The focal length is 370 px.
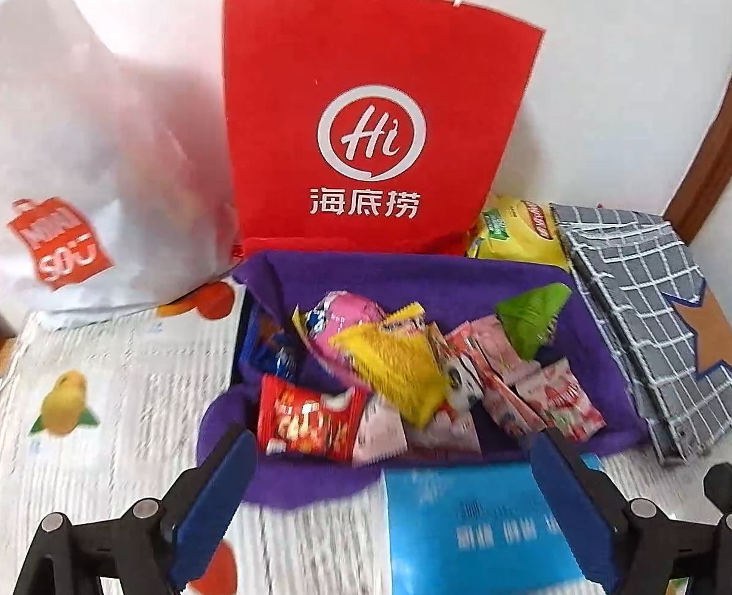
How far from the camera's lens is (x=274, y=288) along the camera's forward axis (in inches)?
13.11

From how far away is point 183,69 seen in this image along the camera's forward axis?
0.935ft

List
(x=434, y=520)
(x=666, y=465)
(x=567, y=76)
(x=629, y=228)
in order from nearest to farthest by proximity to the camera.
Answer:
(x=434, y=520) < (x=666, y=465) < (x=567, y=76) < (x=629, y=228)

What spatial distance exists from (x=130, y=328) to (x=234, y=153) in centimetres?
19.1

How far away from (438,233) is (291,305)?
153mm

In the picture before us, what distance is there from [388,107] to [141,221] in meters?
0.208

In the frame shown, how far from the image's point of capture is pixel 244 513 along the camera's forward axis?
216mm

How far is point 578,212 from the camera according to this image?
417 mm

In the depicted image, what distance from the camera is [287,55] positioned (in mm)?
215

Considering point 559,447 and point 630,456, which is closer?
point 559,447

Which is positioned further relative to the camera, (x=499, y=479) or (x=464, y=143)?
(x=464, y=143)

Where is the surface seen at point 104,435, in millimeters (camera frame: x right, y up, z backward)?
(-217, -105, -235)

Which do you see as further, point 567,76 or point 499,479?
point 567,76

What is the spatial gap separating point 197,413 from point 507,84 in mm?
349

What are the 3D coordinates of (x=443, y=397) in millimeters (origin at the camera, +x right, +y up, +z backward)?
(50, -65, -233)

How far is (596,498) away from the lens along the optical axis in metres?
0.066

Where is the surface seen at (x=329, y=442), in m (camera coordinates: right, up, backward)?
(-0.025, -0.095, -0.233)

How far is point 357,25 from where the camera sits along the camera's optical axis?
0.203 m

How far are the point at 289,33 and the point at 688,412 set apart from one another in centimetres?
47.2

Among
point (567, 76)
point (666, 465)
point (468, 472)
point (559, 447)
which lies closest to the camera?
point (559, 447)

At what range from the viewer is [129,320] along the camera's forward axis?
314mm

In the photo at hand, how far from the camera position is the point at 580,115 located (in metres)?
0.376

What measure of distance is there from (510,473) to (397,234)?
0.230 metres
